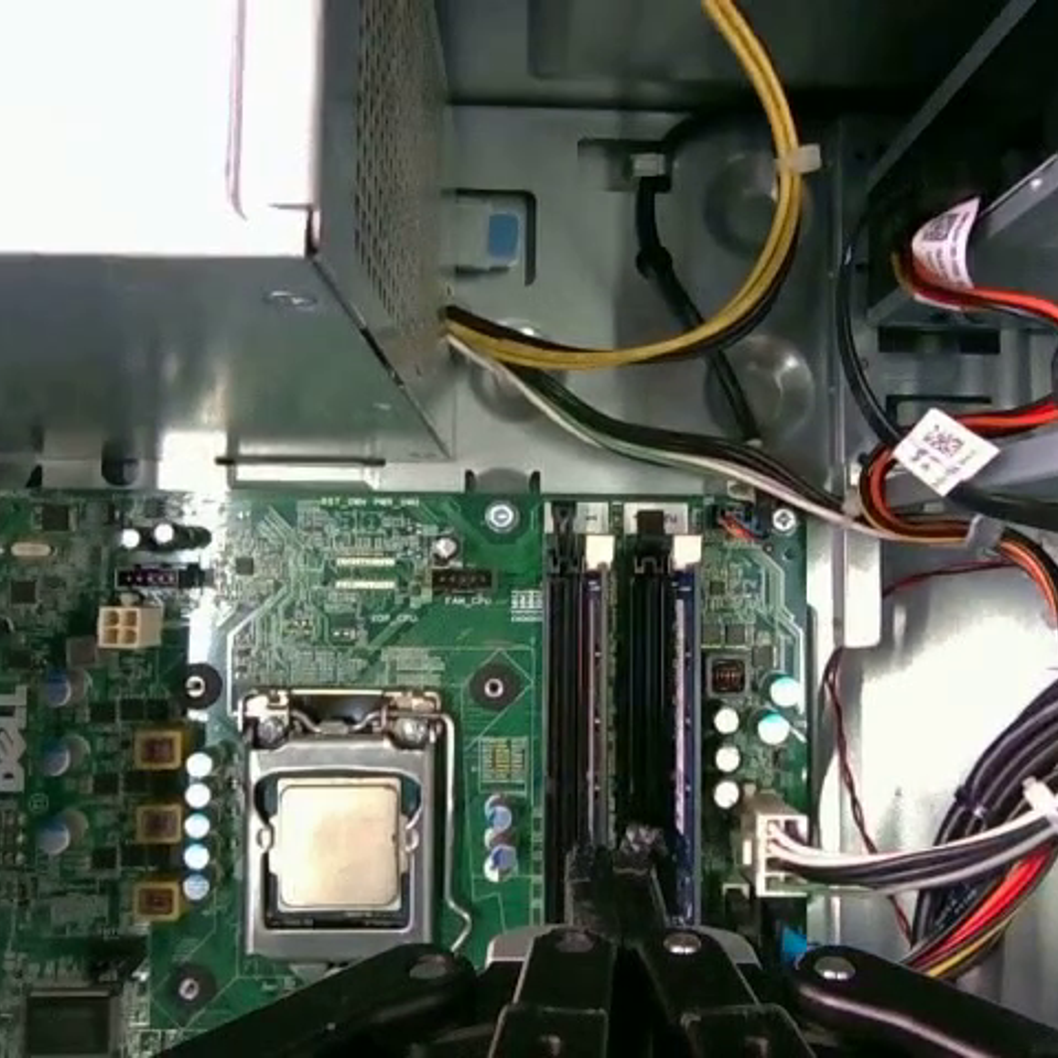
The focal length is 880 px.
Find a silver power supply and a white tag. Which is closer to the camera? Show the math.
Silver power supply: pixel (100, 199), depth ≈ 8.2 cm
White tag: pixel (940, 452), depth ≈ 15.6 cm
Depths: 8.2 < 15.6
Closer: silver power supply
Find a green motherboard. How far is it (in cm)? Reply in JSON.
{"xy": [408, 640], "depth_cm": 22.3}
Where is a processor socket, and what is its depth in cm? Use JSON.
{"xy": [342, 847], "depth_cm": 21.4}
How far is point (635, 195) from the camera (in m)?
0.241
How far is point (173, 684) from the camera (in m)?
0.220
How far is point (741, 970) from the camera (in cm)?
10.7
